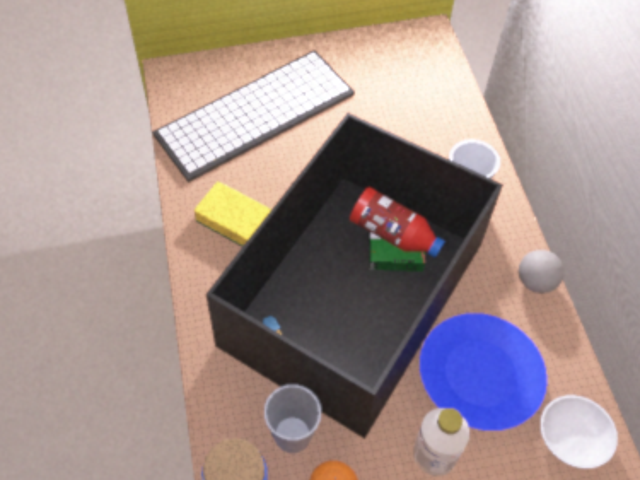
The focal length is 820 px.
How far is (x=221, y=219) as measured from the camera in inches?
52.13

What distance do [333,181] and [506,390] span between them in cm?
42.4

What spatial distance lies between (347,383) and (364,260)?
1.028 feet

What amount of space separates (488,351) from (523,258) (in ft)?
0.507

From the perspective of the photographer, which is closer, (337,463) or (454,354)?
(337,463)

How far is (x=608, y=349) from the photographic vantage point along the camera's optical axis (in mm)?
1535

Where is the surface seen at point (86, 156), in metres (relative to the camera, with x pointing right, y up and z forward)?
(-0.646, 0.230, 2.205)

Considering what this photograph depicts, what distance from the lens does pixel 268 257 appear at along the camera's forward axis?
1250 mm

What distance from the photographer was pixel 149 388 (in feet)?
6.107

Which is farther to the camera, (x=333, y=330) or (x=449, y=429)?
(x=333, y=330)

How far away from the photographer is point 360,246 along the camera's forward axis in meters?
1.342

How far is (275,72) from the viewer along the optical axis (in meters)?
1.521

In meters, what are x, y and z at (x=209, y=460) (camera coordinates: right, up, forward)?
(-0.137, -0.271, 1.009)

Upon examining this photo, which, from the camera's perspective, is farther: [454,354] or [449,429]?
[454,354]

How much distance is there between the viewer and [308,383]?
1137 mm

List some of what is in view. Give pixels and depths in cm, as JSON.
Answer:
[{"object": "cup", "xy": [292, 417], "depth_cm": 118.7}, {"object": "bottle", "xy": [441, 441], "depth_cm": 106.8}]

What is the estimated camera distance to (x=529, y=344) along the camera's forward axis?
1249 mm

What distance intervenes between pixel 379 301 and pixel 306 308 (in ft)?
0.377
